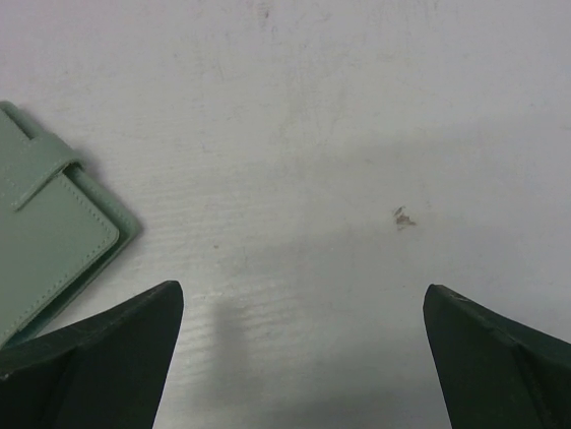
how far from the green wallet are the gripper tips right now
No need to be exact.
Answer: 5 in
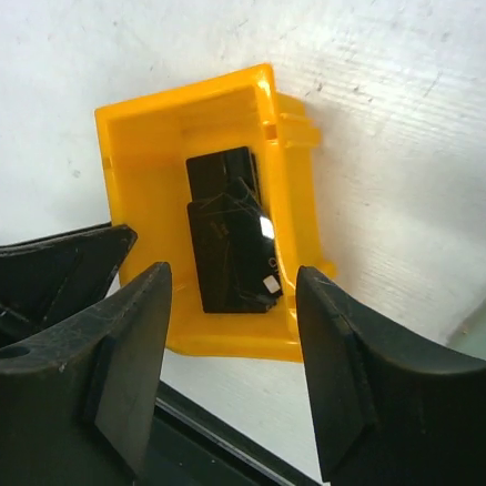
how far from the orange bin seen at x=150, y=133 are the gripper tips right now
No need to be exact.
Answer: 7 in
